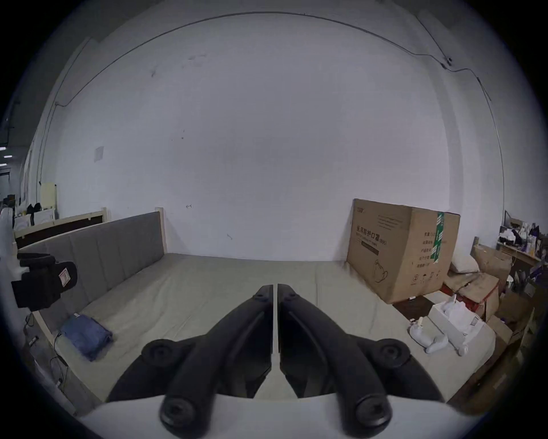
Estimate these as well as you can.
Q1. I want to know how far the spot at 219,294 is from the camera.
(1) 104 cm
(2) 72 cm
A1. 2

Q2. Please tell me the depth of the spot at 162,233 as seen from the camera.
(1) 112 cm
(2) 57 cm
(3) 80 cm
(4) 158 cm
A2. 1

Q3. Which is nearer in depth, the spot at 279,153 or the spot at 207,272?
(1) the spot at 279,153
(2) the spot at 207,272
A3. 2

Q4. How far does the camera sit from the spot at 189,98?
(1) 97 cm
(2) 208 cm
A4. 1

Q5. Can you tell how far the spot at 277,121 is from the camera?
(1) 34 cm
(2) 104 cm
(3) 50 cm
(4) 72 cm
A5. 2

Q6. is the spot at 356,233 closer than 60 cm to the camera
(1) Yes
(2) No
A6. 2

